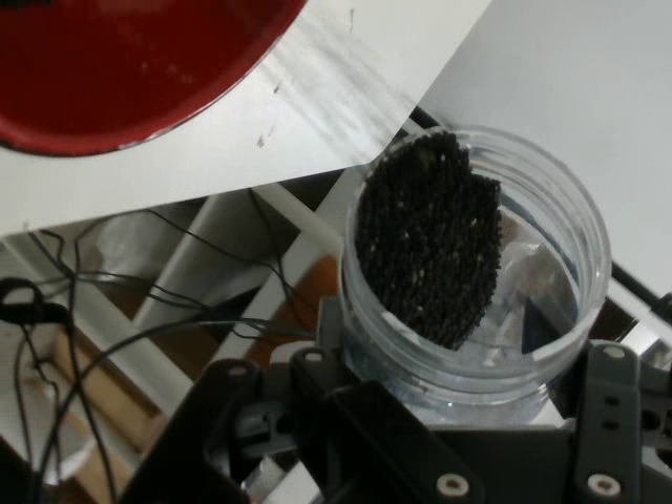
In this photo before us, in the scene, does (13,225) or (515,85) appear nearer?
(13,225)

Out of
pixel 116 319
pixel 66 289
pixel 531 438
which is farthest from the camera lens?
pixel 116 319

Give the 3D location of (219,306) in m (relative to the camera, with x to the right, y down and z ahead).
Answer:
(-0.309, 0.146, 1.676)

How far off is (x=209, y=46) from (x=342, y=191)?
895mm

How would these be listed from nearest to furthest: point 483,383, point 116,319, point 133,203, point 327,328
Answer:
point 483,383, point 327,328, point 133,203, point 116,319

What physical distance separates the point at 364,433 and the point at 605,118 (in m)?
0.82

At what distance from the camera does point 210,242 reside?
1341 millimetres

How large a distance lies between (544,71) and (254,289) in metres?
1.12

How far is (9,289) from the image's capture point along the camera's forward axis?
1.975 ft

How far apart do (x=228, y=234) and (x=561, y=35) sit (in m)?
0.81

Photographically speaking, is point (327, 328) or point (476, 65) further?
point (476, 65)

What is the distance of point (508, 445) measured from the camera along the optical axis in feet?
0.37

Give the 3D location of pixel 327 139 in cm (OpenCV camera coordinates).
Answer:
(-0.8, -9.4, 53.1)

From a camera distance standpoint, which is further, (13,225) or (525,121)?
(525,121)

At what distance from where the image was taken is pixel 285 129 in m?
0.46

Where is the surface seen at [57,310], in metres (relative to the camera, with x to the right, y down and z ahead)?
(-0.250, 0.053, 0.573)

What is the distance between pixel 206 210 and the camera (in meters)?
1.24

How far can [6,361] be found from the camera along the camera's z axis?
4.970 feet

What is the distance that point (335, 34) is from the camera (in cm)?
41.7

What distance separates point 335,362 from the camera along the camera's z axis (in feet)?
0.47

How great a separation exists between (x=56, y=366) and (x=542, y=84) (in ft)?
4.34

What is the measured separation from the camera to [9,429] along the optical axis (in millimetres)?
1655
